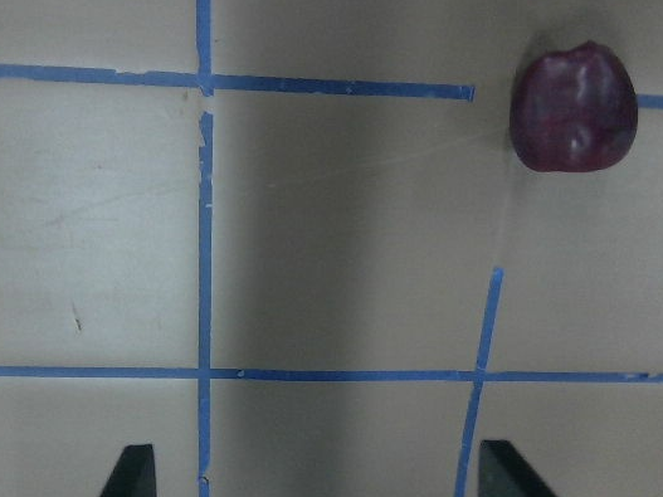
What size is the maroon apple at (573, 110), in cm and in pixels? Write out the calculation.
Real size ≈ 8.1 cm
Endpoints: (573, 49), (573, 171)
Apparent size = 171 - 49 = 122 px
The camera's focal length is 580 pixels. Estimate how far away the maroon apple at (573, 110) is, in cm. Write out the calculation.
Distance = focal length × real size / apparent size = 580 × 8.1 / 122 = 38.5 cm
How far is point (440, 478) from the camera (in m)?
0.55
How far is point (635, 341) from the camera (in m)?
0.51
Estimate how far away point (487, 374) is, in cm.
51.3
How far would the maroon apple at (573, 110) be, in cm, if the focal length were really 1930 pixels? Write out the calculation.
Distance = focal length × real size / apparent size = 1930 × 8.1 / 122 = 128.1 cm
